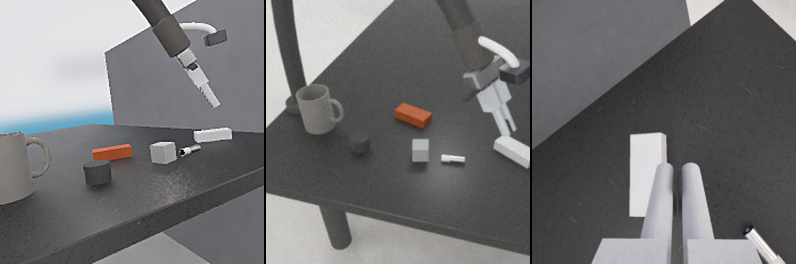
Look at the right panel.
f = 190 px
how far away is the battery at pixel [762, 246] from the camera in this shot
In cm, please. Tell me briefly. The depth is 17.7 cm.
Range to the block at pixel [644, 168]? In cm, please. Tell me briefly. Looks like 20.9 cm.
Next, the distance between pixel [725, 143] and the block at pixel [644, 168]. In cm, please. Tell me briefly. About 9.5 cm.
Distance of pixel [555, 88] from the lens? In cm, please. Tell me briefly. 45.8 cm from the camera.
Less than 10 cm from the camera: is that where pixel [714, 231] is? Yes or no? no
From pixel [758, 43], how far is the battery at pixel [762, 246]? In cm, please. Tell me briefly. Best guess: 21.9 cm.
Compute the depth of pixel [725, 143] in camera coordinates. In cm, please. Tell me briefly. Roughly 21.5 cm.
